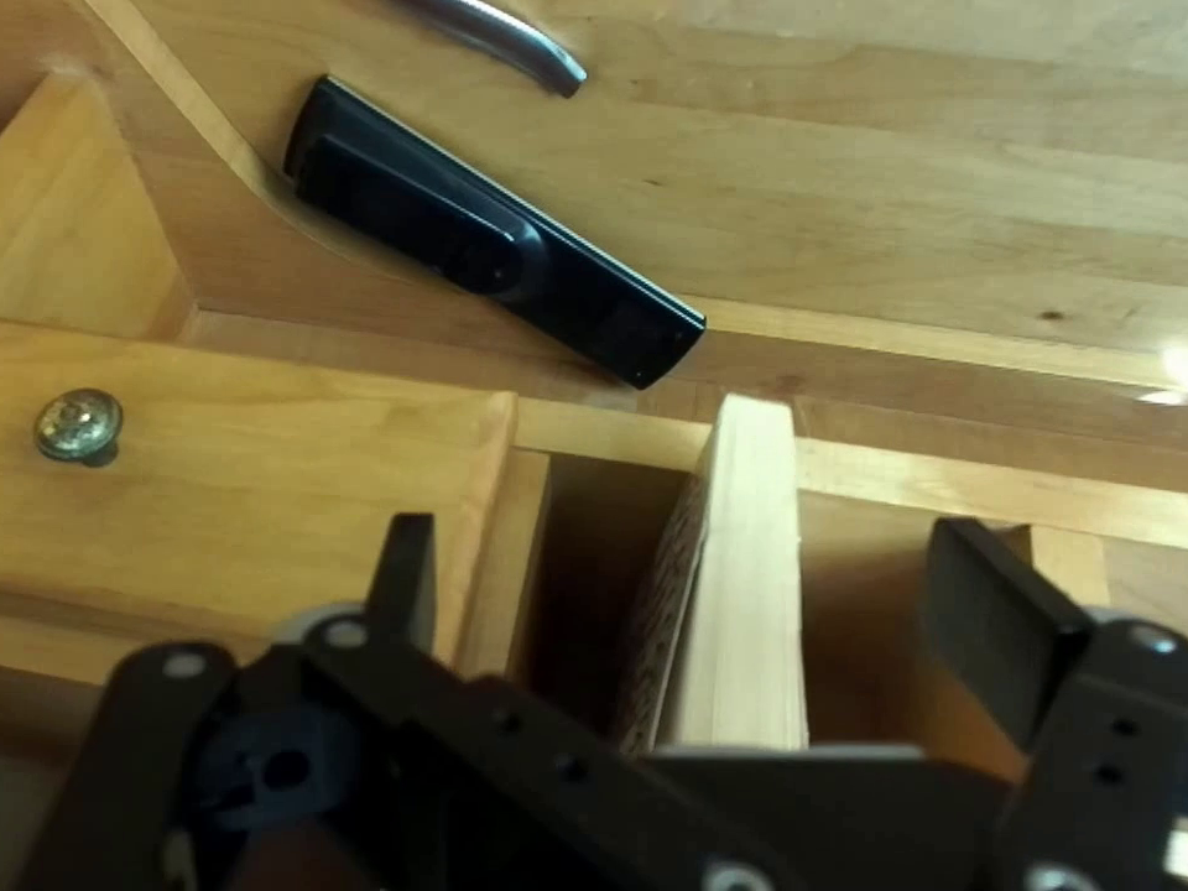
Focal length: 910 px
to bring the narrow cubby to the book, closer to camera or farther from camera?

closer

Which horizontal direction in the frame leads the narrow cubby to the round knob?

left

From the camera's view, compared with the book, is the round knob right or left?

left

in this photo, which way does the book have to slide to end up at the drawer seen at (227,482): right or left?

left

